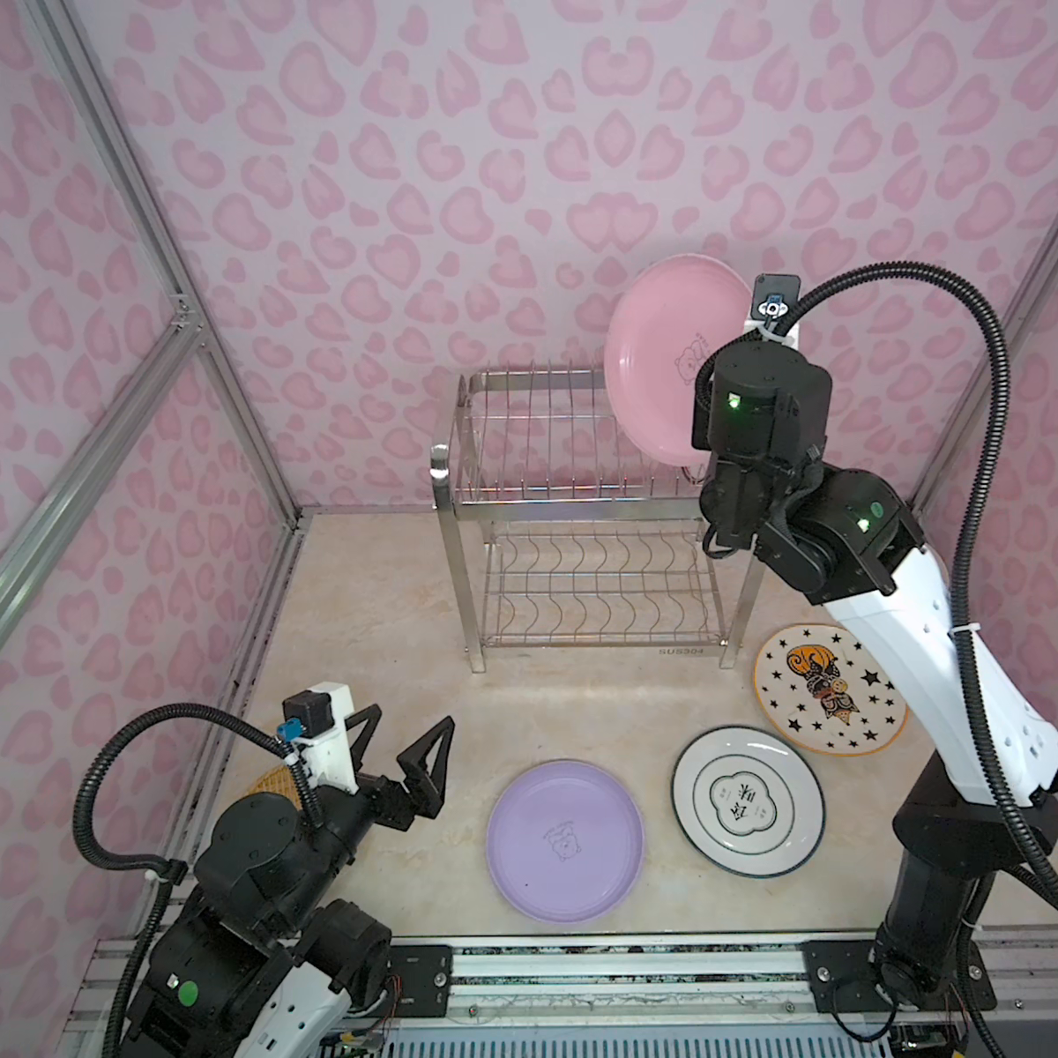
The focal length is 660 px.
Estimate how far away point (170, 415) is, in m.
0.929
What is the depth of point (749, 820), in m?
0.863
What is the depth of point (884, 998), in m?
0.734
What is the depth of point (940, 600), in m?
0.429
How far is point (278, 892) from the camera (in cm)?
47.8
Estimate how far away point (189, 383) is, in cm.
97.1
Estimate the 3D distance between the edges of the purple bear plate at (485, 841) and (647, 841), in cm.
20.6
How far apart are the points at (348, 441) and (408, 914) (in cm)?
75.1
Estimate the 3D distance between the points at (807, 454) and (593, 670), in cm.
64.4
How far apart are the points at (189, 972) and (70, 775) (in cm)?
41.8
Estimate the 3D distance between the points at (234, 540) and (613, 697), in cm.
67.6
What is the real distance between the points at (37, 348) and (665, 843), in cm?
92.0
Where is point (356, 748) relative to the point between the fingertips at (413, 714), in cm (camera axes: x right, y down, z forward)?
-5.7, 3.4, 0.2
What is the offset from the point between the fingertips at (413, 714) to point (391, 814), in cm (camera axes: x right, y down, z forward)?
0.2, 6.6, -8.6
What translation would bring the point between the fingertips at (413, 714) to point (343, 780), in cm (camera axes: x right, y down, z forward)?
-3.5, 3.3, -10.0
